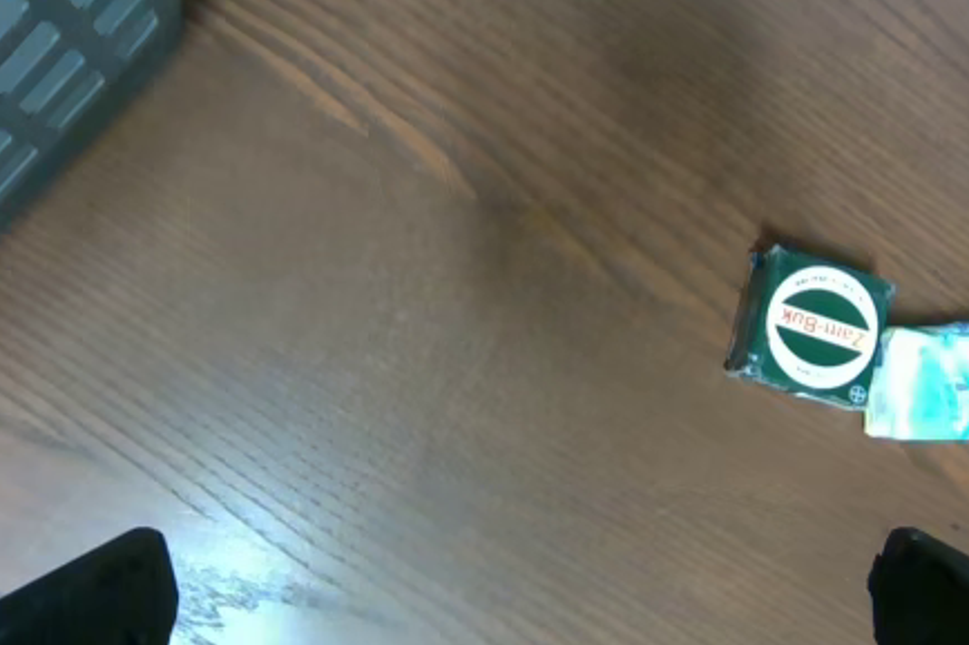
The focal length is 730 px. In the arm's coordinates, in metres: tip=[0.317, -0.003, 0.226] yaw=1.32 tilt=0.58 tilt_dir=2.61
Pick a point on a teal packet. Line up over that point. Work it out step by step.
Teal packet: at (950, 393)
Spot straight below the gripper: (422, 443)
Offset right in the picture ≈ 0.239 m
Offset up in the picture ≈ 0.023 m
Picture right, in the arm's axes = (cos(yaw), sin(yaw)) = (cos(1.32), sin(1.32)) = (0.248, 0.969)
Picture up, in the arm's axes = (-sin(yaw), cos(yaw)) = (-0.969, 0.248)
Move = offset right · picture right + offset up · picture up = 0.239 · (0.248, 0.969) + 0.023 · (-0.969, 0.248) = (0.037, 0.237) m
Target = tip + move = (0.317, -0.003) + (0.037, 0.237) = (0.354, 0.234) m
Distance to move = √(0.037² + 0.237²) = 0.240 m
Lined up to begin with (within 0.02 m)? 0.240 ≥ 0.02, so no
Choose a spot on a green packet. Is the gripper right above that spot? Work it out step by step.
Green packet: at (811, 318)
Spot straight below the gripper: (422, 443)
Offset right in the picture ≈ 0.173 m
Offset up in the picture ≈ 0.057 m
Picture right, in the arm's axes = (cos(yaw), sin(yaw)) = (cos(1.32), sin(1.32)) = (0.248, 0.969)
Picture up, in the arm's axes = (-sin(yaw), cos(yaw)) = (-0.969, 0.248)
Move = offset right · picture right + offset up · picture up = 0.173 · (0.248, 0.969) + 0.057 · (-0.969, 0.248) = (-0.012, 0.182) m
Target = tip + move = (0.317, -0.003) + (-0.012, 0.182) = (0.305, 0.179) m
Distance to move = √((-0.012)² + 0.182²) = 0.182 m
Lined up (within 0.02 m)? 0.182 ≥ 0.02, so no
